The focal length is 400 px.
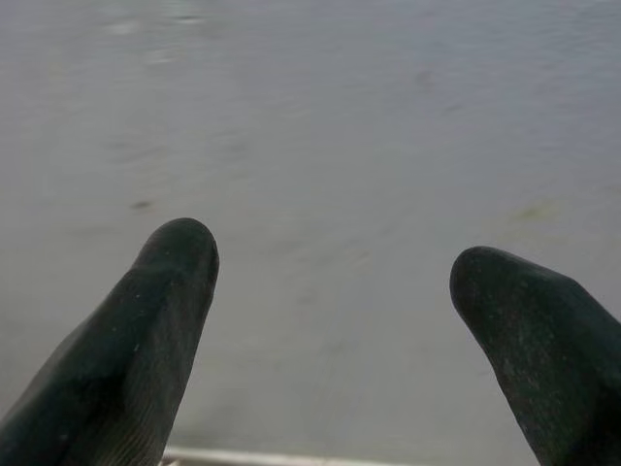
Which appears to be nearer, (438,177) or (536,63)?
(536,63)

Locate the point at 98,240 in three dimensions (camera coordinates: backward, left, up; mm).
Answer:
(-384, 211, -8)

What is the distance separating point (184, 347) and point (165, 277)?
0.053 ft

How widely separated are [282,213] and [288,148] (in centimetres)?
6.3

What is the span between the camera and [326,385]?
519 mm

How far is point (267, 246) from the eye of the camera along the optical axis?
368 millimetres

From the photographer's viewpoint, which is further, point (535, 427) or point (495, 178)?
point (495, 178)

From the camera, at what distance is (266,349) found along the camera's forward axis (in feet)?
1.55

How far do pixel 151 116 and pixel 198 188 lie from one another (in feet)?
0.22

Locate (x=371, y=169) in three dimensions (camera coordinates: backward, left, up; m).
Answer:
(-0.306, -0.043, 0.048)

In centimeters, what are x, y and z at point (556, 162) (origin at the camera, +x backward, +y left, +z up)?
(-28.8, -17.5, 5.0)

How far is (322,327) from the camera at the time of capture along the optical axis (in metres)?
0.44

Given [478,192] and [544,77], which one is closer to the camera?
[544,77]

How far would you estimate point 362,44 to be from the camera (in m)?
0.25

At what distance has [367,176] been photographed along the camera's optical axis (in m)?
0.31

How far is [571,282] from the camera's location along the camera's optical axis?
0.07m

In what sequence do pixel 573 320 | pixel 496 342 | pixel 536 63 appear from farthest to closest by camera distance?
pixel 536 63
pixel 496 342
pixel 573 320

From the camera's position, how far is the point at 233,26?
24.9cm

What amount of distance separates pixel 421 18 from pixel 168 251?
0.22m

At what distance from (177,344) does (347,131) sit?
0.783 feet

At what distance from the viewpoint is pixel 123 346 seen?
0.06 m

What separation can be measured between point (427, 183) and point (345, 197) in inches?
2.56

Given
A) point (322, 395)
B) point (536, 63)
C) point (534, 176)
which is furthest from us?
point (322, 395)
